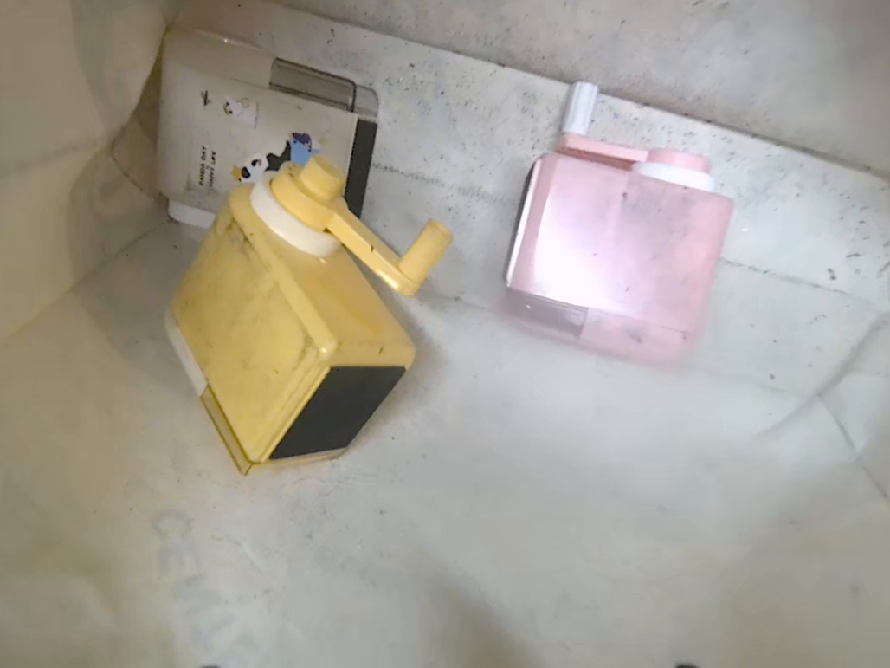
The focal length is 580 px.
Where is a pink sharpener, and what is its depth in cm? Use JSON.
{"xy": [614, 257], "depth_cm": 22.4}
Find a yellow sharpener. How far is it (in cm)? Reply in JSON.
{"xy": [285, 338], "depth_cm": 18.3}
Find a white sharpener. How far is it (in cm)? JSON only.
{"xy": [246, 132], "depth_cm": 22.8}
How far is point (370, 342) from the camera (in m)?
0.188
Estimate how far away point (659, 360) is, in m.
0.236
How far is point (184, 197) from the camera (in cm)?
24.3
